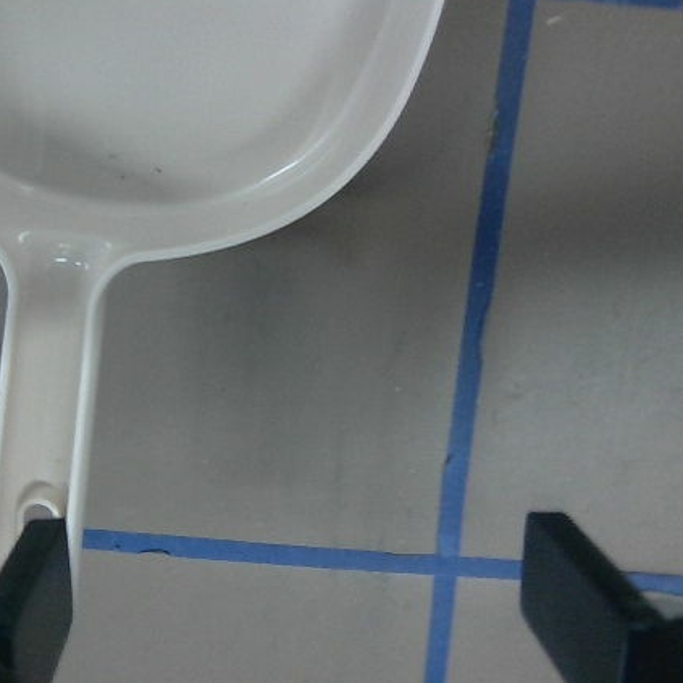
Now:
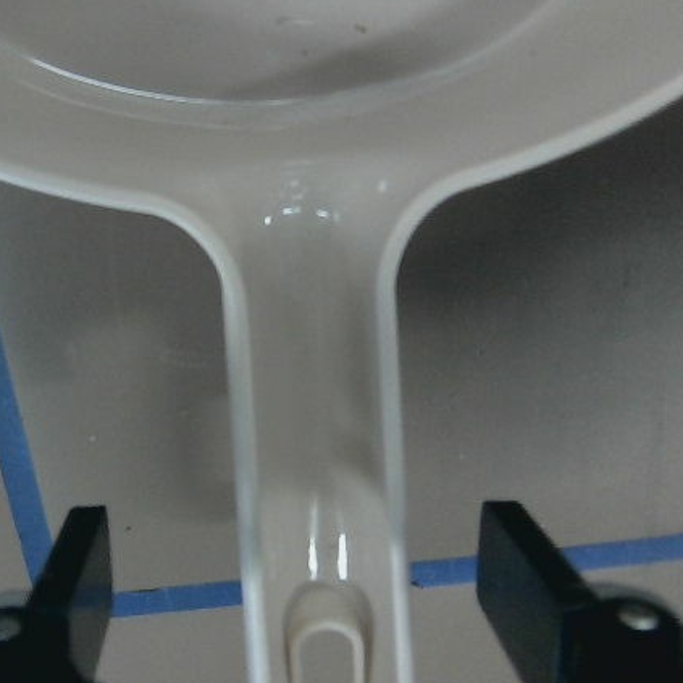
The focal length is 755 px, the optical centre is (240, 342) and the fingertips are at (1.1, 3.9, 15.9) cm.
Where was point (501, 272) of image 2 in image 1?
[239, 337]
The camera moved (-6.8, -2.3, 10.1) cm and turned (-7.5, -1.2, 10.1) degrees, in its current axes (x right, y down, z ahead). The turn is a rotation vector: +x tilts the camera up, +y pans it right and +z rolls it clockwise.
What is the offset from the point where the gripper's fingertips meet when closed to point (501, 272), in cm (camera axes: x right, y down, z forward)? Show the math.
Same point in image 1: (239, 337)
Lens distortion: small
Corrected for the turn = (239, 337) rotated by (7.5, 1.2, -10.1) degrees = (245, 237)
Parallax in x = 245 - 501 = -256 px
Pixels from centre = 245 - 240 = 5 px
Depth = (focal length * move right - pixels from centre * move ahead) / parallax = (755 * (-6.8) - 5 * 10.1) / (-256) = (-5134 - 50.5) / (-256) = -5184.5 / (-256) = 20.3 cm
Right of the camera = (x - centre x) * depth / focal length = (501 - 240) * 20.3 / 755 = 7.0 cm
Down from the camera = (y - centre y) * depth / focal length = (272 - 342) * 20.3 / 755 = -1.9 cm
Offset = (right, down, depth) - fingertips = (7.0, -1.9, 20.3) - (1.1, 3.9, 15.9) = (5.9, -5.8, 4.4) cm
Between the fingers? no
